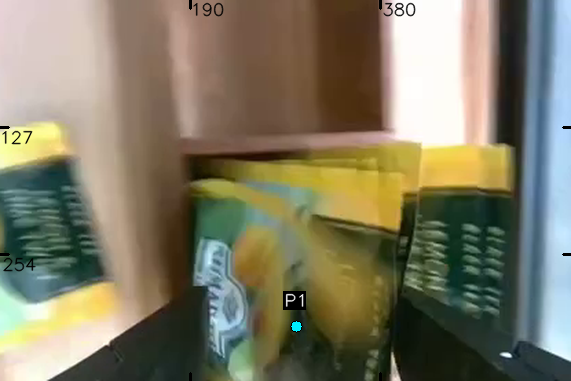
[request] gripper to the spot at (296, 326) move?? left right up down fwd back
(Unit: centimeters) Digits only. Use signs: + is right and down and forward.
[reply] (-0.3, 0.3, -0.2)
